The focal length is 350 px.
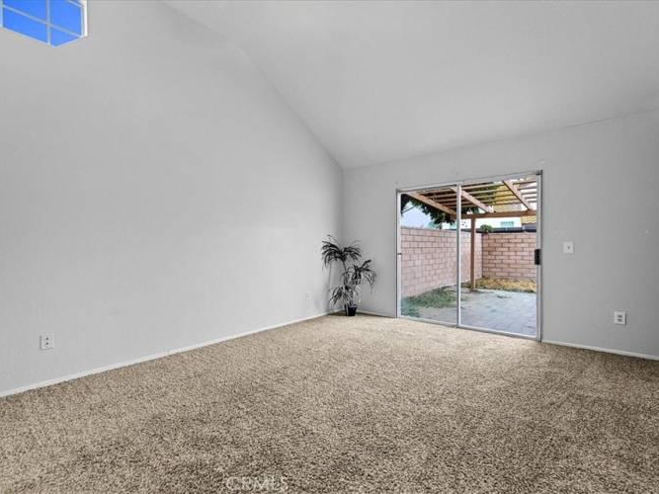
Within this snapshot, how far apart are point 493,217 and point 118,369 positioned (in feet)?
14.1

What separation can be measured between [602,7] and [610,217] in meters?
1.83

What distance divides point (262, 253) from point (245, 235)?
1.09 ft

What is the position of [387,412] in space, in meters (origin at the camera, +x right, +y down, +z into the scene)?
(0.36, 1.03, 2.19)

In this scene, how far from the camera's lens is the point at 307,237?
4.93 metres

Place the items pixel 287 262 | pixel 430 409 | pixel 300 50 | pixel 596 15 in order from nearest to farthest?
pixel 430 409 → pixel 596 15 → pixel 300 50 → pixel 287 262

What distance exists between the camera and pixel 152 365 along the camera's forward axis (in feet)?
10.2

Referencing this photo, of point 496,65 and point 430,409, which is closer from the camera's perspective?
point 430,409

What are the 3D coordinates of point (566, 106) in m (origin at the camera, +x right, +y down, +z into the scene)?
(2.31, -1.37, 3.42)

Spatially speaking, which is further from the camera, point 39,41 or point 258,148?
point 258,148

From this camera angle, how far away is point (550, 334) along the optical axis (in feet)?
12.2

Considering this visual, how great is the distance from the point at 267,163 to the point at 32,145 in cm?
229

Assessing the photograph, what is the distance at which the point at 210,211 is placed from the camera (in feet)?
12.4

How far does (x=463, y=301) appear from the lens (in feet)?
14.8

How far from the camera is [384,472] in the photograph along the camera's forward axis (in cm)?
162

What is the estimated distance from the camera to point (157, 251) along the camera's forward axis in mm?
3340

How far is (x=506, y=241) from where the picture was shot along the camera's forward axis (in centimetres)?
424

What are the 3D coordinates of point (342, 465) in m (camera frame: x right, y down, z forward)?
(0.06, 1.04, 1.67)

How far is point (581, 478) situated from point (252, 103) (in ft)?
14.2

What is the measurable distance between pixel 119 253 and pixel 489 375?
10.7 ft

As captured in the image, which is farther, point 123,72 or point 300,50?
point 300,50

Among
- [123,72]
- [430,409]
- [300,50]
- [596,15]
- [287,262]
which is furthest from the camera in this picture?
[287,262]

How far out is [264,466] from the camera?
166cm
